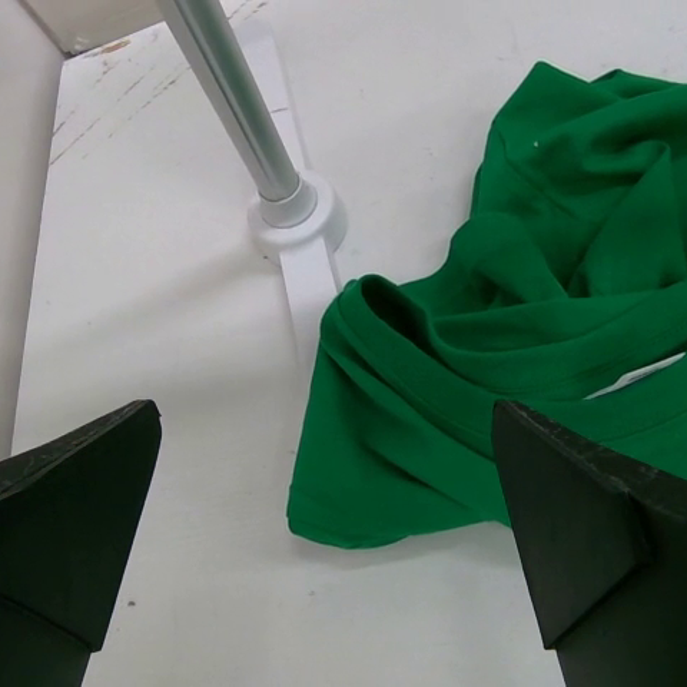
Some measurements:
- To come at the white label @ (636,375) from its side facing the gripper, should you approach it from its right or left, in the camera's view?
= left
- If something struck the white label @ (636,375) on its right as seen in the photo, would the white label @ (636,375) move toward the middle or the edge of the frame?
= the middle
